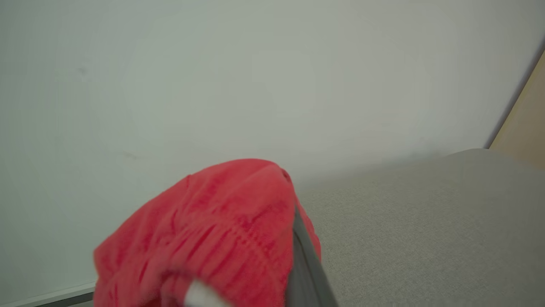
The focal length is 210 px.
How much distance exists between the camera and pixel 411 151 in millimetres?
598

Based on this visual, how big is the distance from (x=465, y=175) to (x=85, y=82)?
0.726 metres

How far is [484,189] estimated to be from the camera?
375mm

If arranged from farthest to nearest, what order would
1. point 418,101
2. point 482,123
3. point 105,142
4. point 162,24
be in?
point 482,123 → point 418,101 → point 105,142 → point 162,24

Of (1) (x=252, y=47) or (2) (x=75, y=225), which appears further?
(2) (x=75, y=225)

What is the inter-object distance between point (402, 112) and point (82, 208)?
77.2cm

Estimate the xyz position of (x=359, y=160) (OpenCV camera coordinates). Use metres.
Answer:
(0.241, -0.027, 0.566)

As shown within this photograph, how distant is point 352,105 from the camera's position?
46.9 centimetres

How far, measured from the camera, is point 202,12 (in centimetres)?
31.5

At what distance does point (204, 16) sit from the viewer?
0.318m

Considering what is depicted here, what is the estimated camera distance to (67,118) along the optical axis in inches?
13.33

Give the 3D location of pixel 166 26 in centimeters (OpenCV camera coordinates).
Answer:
(-16.2, -22.2, 31.2)

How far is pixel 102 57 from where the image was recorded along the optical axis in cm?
31.1

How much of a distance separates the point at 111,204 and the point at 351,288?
49.3 centimetres

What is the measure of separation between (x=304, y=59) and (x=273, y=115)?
12.0 centimetres

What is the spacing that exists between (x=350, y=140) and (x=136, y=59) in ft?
1.542

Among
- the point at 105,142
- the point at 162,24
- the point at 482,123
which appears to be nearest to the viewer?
the point at 162,24

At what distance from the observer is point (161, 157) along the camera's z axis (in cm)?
42.1

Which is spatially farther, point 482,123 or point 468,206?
point 482,123

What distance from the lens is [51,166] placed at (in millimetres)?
371

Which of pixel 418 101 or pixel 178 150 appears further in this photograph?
pixel 418 101

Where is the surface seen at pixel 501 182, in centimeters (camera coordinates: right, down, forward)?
(45.7, 2.5, 38.7)

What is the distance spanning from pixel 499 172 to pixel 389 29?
379mm
